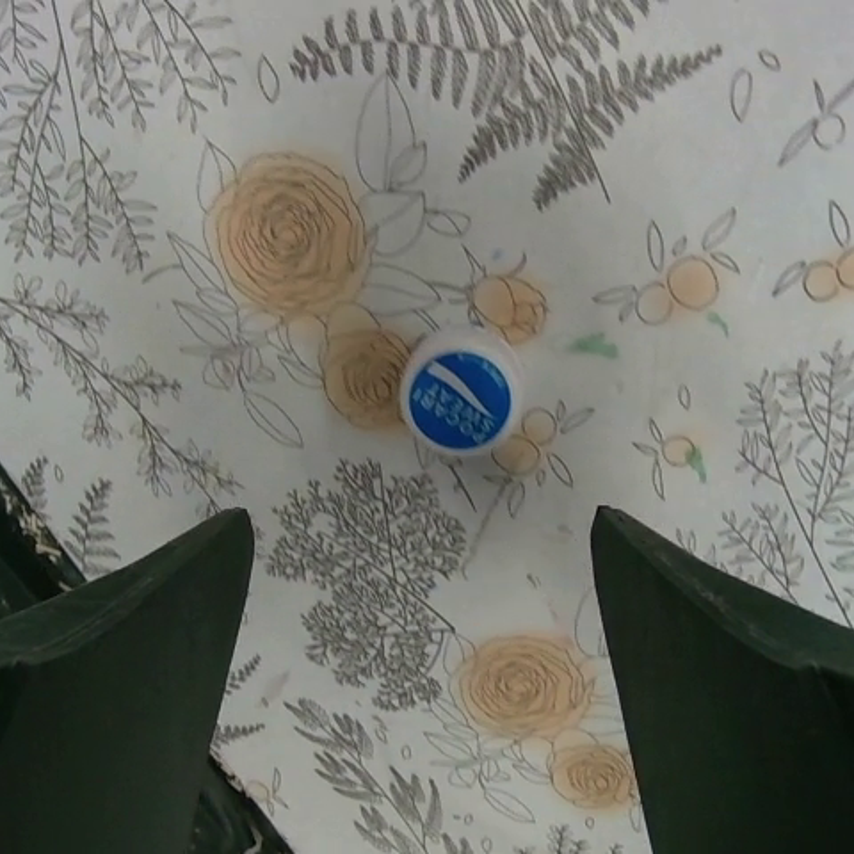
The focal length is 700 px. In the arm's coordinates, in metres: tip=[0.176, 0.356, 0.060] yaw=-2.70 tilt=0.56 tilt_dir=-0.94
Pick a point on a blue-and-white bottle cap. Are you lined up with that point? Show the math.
Blue-and-white bottle cap: at (459, 395)
Spot straight below the gripper: (442, 456)
Error right in the picture: about 0.006 m
Error up in the picture: about 0.022 m
Picture right, in the arm's axes = (cos(yaw), sin(yaw)) = (cos(-2.70), sin(-2.70)) = (-0.904, -0.427)
Picture up, in the arm's axes = (-sin(yaw), cos(yaw)) = (0.427, -0.904)
Move = error right * picture right + error up * picture up = 0.006 * (-0.904, -0.427) + 0.022 * (0.427, -0.904) = (0.004, -0.022) m
New position = tip + move = (0.176, 0.356) + (0.004, -0.022) = (0.180, 0.334) m
Length of the move = sqrt(0.004^2 + (-0.022)^2) = 0.022 m
Lined up (within 0.02 m)? 0.022 >= 0.02, so no
